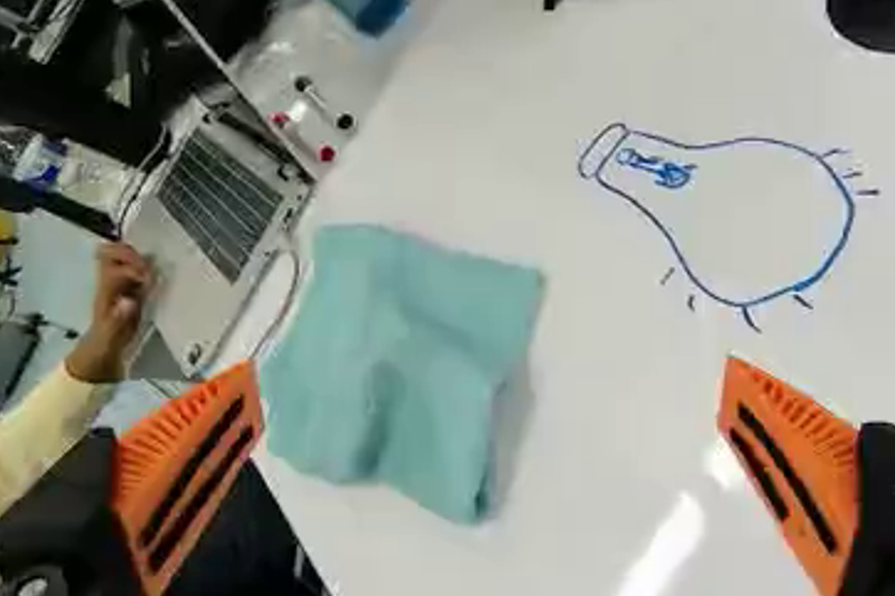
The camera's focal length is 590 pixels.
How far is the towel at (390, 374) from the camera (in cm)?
40.7
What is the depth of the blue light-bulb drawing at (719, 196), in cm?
35.5
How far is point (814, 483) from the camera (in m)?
0.128
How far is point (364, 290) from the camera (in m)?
0.450
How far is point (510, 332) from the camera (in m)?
0.384
